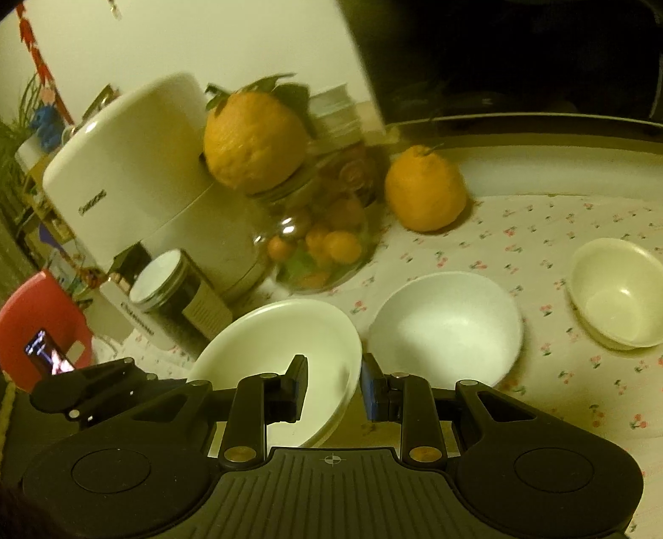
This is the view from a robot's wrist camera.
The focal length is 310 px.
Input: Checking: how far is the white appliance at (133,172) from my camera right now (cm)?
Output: Approx. 26.4 cm.
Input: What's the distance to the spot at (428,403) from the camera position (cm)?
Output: Approx. 7.8 cm.
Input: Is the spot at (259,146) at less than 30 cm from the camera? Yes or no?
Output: Yes.
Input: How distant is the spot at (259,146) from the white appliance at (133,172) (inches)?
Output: Approx. 5.6 in.
